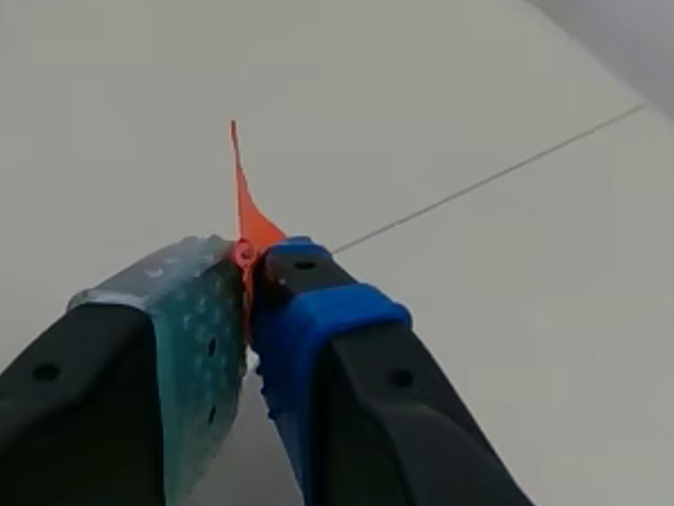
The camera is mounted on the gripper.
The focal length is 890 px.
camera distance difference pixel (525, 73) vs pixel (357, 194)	3.7 inches.
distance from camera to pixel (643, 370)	14.5 inches.
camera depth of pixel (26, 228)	13.0 inches.
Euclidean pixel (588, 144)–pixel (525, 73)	2.2 inches.
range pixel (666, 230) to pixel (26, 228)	11.5 inches.
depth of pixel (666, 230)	17.0 inches.
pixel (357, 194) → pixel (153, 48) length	4.7 inches.
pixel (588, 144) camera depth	18.1 inches.
